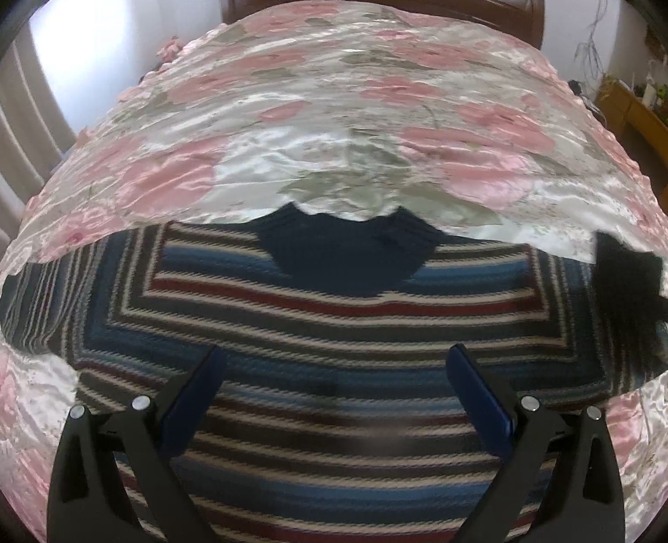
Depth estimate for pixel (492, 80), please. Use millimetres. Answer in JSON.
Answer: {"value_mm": 492}
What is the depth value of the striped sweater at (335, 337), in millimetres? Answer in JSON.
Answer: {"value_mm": 215}
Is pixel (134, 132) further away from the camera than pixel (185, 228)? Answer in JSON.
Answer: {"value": true}
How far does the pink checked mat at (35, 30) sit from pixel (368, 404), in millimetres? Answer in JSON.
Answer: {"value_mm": null}
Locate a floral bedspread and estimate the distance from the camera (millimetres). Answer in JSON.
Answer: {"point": [335, 131], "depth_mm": 324}
